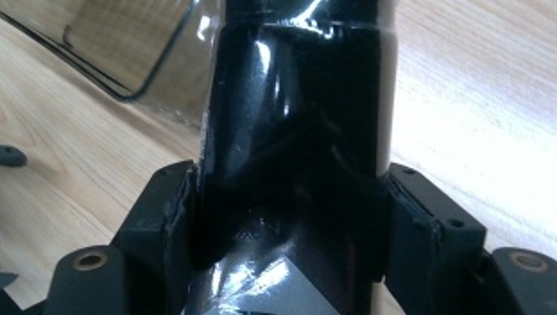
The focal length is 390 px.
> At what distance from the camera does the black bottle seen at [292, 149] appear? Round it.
3in
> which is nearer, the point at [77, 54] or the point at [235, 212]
the point at [235, 212]
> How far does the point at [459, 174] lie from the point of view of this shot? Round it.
8in
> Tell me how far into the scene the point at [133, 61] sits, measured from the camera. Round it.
10in
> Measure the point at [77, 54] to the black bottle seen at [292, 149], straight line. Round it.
10in
